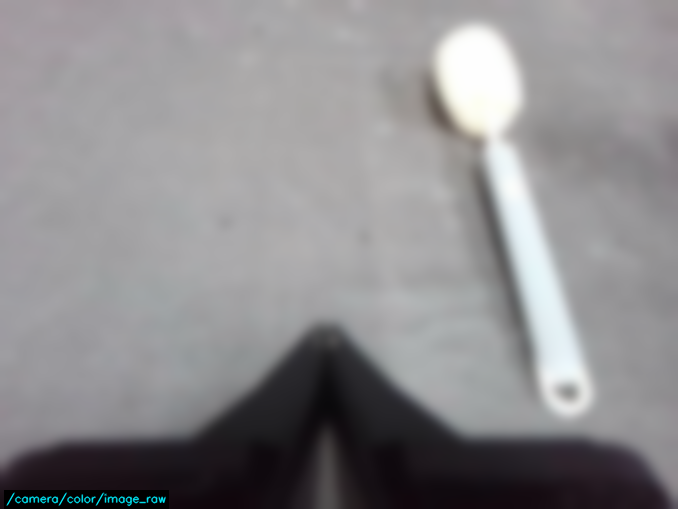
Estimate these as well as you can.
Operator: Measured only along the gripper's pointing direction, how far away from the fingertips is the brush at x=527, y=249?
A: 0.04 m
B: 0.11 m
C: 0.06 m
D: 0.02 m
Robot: B
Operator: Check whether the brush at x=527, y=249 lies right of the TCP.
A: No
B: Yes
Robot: B
